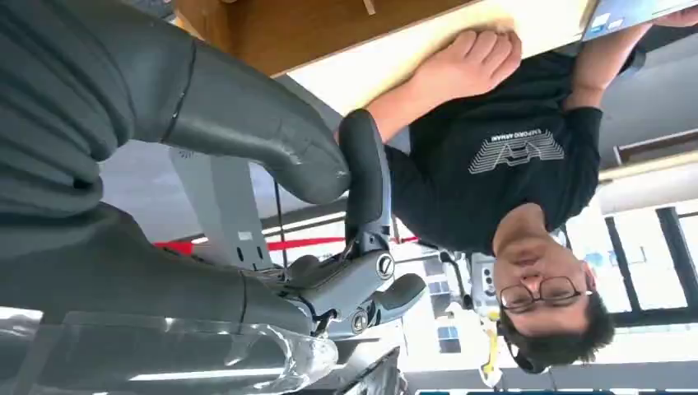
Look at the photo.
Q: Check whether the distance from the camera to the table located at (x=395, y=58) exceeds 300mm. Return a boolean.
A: True
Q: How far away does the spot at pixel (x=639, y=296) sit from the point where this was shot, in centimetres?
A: 368.1cm
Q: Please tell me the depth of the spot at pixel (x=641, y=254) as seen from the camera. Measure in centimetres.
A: 362.2cm
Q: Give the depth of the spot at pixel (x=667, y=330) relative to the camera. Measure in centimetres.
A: 371.3cm
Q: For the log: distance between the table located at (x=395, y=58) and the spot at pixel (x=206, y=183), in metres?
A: 0.928m
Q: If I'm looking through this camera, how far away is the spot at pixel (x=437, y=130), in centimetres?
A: 80.4cm
